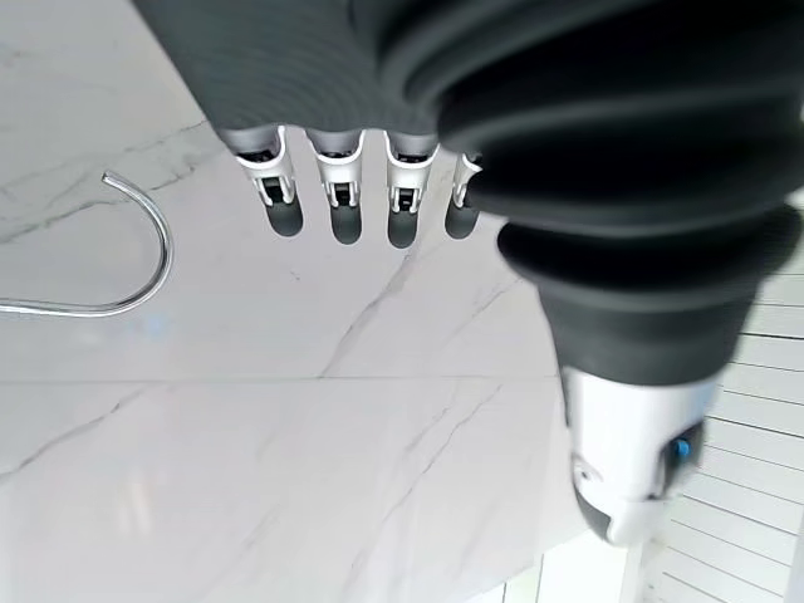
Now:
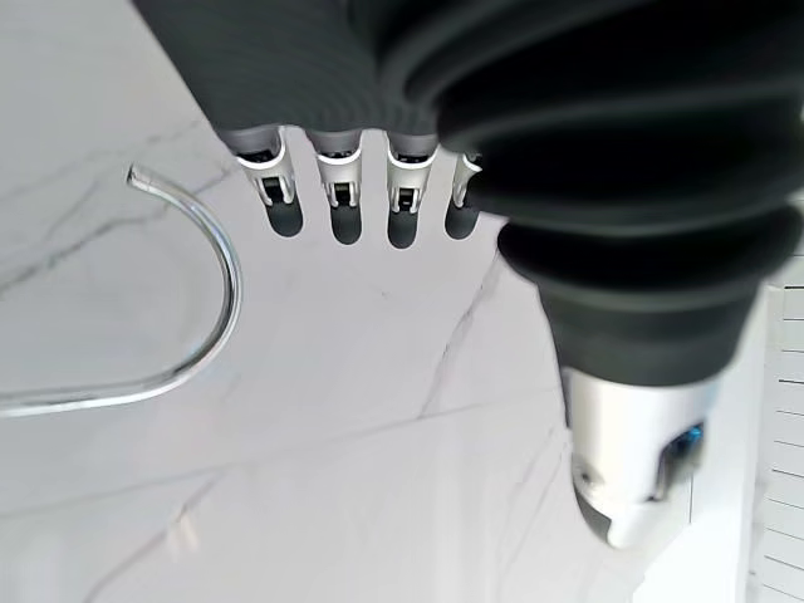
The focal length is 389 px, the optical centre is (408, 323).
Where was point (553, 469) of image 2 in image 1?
[443, 444]
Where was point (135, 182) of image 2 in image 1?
[106, 180]
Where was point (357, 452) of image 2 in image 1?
[261, 394]
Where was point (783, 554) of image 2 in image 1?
[679, 567]
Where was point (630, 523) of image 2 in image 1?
on the gripper
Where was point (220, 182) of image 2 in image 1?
[174, 183]
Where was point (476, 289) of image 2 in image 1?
[383, 286]
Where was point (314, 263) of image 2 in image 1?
[241, 247]
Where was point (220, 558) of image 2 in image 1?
[140, 450]
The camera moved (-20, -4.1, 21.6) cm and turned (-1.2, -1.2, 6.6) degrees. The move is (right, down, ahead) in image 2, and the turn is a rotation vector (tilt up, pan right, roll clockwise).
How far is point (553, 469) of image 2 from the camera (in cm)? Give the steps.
Match in image 1: (443, 444)
Lens distortion: small
Without the rotation = (443, 444) rotated by (1.2, 1.2, -6.6) degrees = (464, 430)
Disparity in x = 464 - 553 = -89 px
Pixels from centre = 464 - 408 = 56 px
Depth = (focal length · move right - pixels from centre · move ahead) / disparity = (389 · (-20) - 56 · 21.6) / (-89) = (-7780 - 1209.6) / (-89) = -8989.6 / (-89) = 101.0 cm
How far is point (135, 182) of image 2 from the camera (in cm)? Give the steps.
Match in image 1: (106, 180)
Lens distortion: small
Without the rotation = (106, 180) rotated by (1.2, 1.2, -6.6) degrees = (102, 208)
Disparity in x = 102 - 135 = -33 px
Pixels from centre = 102 - 408 = -306 px
Depth = (focal length · move right - pixels from centre · move ahead) / disparity = (389 · (-20) - (-306) · 21.6) / (-33) = (-7780 - (-6609.6)) / (-33) = -1170.4 / (-33) = 35.5 cm
